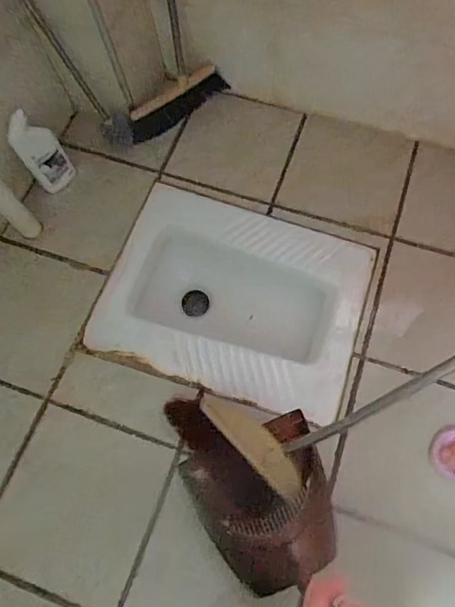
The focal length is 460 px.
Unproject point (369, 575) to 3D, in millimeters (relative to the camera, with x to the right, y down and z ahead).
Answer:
(248, 472, 823)

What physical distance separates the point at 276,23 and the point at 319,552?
1.128 m

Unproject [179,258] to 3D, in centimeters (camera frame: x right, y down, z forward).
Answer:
(-12.1, -11.6, 116.4)

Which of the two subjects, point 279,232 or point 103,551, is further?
point 279,232

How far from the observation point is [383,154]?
119.2cm

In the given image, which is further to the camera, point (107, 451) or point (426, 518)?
point (107, 451)

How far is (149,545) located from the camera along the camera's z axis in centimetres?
90.6

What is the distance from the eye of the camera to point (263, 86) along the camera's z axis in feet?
4.094

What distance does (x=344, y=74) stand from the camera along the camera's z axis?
1202 millimetres

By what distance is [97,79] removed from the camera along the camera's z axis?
1.119 metres

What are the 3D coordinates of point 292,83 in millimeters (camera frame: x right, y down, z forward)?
(179, -610, 1222)

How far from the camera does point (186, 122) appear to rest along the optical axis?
4.087 feet

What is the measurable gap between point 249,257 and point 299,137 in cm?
35.7

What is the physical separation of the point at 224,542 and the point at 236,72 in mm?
1121

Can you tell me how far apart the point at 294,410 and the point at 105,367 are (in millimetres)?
411

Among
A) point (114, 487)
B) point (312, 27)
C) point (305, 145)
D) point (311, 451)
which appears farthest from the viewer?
point (305, 145)

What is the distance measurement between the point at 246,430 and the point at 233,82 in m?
0.932

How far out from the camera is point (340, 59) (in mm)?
1155

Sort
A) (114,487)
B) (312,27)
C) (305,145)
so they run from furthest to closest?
1. (305,145)
2. (312,27)
3. (114,487)

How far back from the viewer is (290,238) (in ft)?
3.676

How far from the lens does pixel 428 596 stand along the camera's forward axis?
79.7 cm

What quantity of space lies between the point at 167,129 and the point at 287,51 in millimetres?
379

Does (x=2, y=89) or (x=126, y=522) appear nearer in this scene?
(x=126, y=522)
